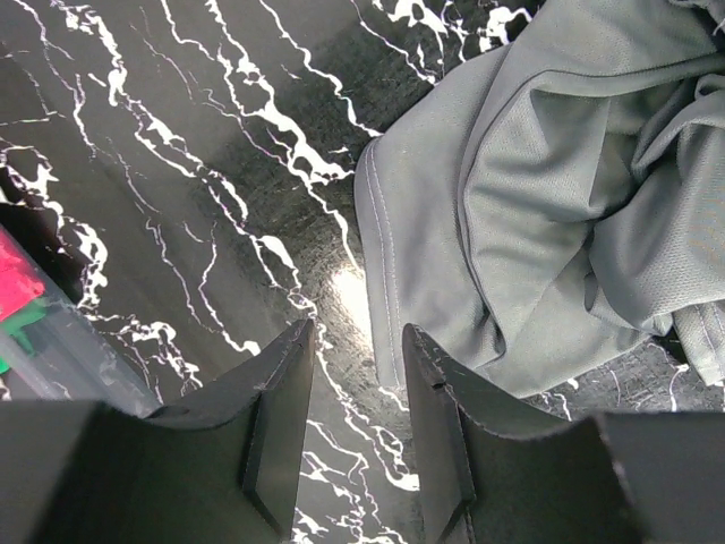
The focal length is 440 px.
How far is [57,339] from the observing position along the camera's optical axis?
0.295 meters

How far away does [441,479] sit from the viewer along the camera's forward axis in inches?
3.05

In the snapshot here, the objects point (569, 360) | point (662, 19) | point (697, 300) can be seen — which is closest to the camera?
point (697, 300)

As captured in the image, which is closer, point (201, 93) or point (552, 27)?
point (552, 27)

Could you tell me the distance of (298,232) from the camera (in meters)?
0.277

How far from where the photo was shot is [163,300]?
0.295 metres

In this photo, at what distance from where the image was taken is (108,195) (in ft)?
0.923

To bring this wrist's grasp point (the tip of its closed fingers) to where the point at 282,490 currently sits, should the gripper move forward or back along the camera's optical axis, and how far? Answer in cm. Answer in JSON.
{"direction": "back", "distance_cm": 5.1}

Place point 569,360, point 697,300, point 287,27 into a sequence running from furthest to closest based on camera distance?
1. point 569,360
2. point 287,27
3. point 697,300

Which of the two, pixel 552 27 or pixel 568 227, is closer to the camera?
pixel 552 27

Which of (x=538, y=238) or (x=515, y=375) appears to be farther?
(x=515, y=375)

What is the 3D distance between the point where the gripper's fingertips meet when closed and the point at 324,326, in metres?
0.144

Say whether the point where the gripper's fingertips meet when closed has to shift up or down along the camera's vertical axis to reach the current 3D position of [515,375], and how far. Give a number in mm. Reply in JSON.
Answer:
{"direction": "down", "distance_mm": 45}

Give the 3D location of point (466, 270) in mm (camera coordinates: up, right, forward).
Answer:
(3, 60, 259)

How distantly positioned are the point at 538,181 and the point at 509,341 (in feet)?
0.318

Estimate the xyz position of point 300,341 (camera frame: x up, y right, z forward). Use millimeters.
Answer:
(-18, -17, 120)

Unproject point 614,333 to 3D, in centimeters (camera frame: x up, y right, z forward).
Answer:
(-3.6, 15.6, 27.3)

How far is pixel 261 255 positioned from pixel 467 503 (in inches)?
9.44

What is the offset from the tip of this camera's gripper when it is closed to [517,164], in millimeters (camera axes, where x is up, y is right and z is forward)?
(73, 76, 63)

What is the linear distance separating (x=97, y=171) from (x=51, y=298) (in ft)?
0.288

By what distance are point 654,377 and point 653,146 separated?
0.158m

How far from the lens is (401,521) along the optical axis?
1.054 ft

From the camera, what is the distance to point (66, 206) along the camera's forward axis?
0.285m

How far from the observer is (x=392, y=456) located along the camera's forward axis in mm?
309

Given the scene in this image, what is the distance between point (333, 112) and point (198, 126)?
0.083 metres

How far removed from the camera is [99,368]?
304 mm

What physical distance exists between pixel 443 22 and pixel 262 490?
252mm
